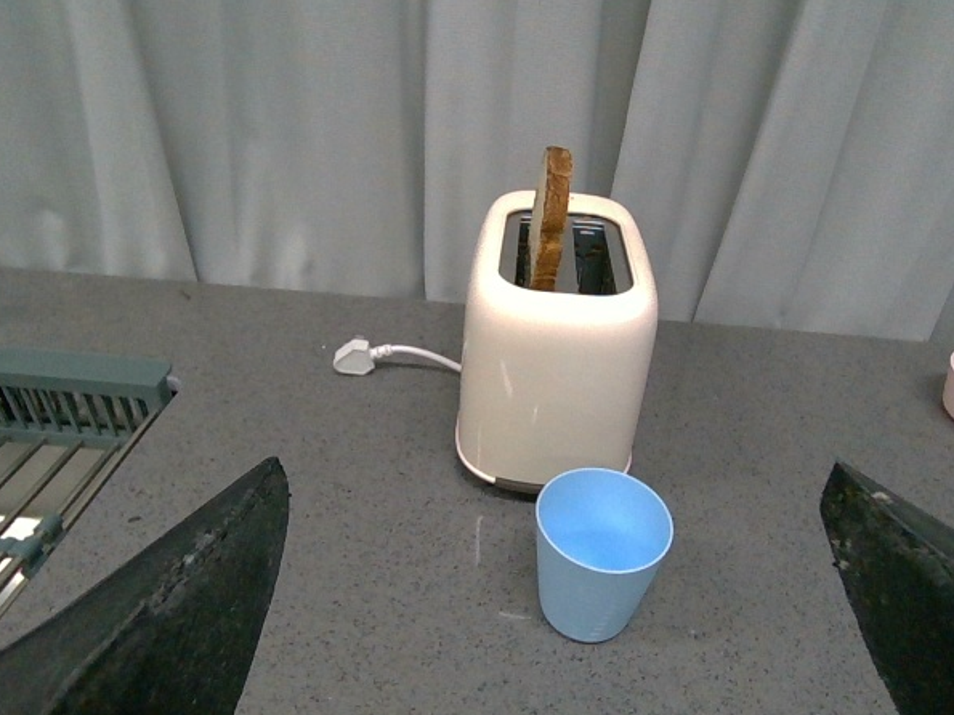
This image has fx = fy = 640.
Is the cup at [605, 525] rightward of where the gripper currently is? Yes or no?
yes
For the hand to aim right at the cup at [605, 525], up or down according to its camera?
down
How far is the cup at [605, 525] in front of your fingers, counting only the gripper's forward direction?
8.9 inches
